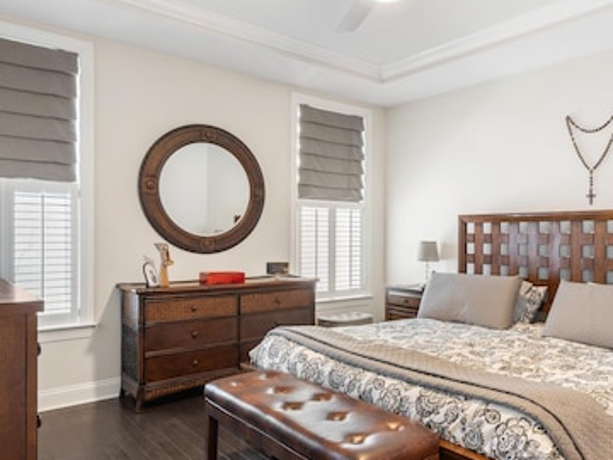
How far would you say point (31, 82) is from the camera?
402 cm

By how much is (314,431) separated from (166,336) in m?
2.24

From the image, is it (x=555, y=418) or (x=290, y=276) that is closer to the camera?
(x=555, y=418)

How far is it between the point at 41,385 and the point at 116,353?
1.70 ft

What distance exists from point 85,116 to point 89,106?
82 millimetres

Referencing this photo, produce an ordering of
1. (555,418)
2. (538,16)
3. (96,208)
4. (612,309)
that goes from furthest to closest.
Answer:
1. (96,208)
2. (538,16)
3. (612,309)
4. (555,418)

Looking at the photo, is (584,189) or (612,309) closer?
(612,309)

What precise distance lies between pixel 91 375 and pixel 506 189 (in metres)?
3.77

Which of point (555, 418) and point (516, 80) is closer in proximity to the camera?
point (555, 418)

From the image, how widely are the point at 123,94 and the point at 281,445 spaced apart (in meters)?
3.23

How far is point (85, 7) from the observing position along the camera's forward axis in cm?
371

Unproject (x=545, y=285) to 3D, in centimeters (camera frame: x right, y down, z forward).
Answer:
(196, 45, 390)

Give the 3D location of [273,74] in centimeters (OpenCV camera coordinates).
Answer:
(-27, -144, 487)

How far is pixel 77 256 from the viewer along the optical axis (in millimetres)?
4230

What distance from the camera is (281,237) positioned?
515 cm

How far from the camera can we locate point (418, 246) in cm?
540

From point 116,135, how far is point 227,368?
6.71 ft

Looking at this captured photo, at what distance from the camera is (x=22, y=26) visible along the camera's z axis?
400 centimetres

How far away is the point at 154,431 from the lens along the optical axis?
3.53m

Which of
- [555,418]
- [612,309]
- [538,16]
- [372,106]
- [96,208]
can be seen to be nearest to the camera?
[555,418]

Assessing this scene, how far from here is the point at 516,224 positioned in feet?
13.8

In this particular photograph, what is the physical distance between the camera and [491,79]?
15.1 ft

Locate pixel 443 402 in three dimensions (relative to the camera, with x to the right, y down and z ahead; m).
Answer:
(0.59, 0.73, 2.09)
